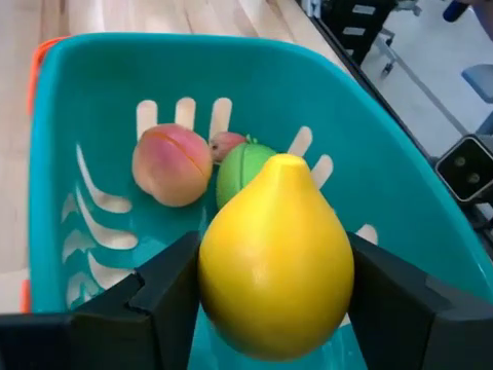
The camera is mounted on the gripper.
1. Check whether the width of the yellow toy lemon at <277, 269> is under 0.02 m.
No.
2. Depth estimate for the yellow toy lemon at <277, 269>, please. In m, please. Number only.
0.080
